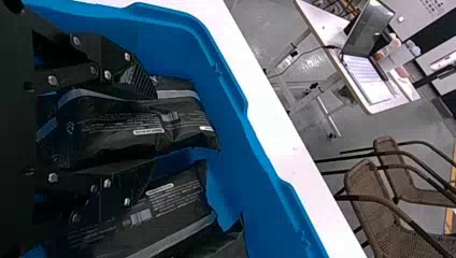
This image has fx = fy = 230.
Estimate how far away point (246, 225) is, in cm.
23.9
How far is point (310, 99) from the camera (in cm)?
112.7
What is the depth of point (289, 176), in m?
0.349
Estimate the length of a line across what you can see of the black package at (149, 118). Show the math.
Real size ≈ 11.1 cm
Edges: (60, 131), (204, 111)
Size in the image = √((204 - 60)² + (131 - 111)²) = 145 px
